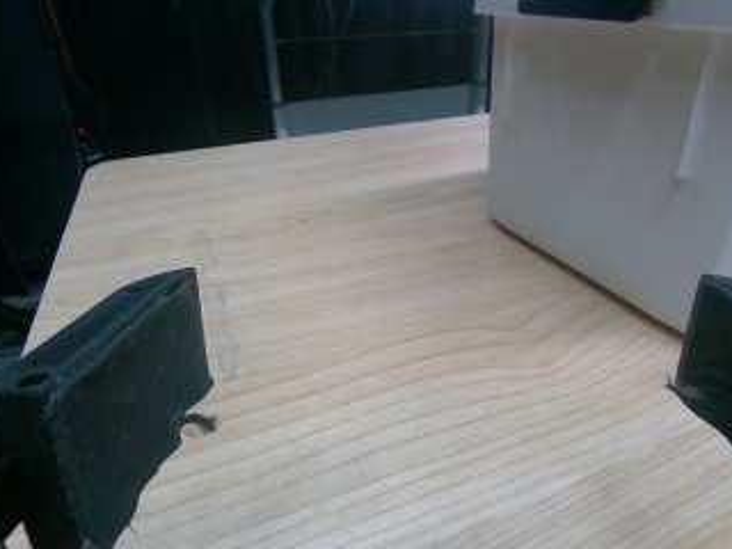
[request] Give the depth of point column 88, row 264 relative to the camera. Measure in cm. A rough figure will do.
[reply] Approximately 29 centimeters.
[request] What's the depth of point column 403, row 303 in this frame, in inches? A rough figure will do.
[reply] Approximately 9 inches.
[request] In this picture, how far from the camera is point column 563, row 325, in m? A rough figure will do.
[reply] Approximately 0.22 meters.
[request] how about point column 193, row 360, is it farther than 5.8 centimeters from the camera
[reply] Yes.
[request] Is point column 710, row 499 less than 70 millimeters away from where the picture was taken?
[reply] No.
